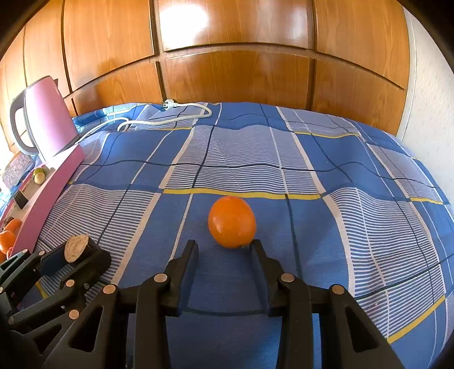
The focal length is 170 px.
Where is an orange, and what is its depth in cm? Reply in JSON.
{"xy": [230, 217], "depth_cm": 11.4}
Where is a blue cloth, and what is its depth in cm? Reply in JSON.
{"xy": [346, 209], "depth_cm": 13.8}
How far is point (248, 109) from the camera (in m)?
0.334
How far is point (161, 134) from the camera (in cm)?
26.8
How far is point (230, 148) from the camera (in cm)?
23.0
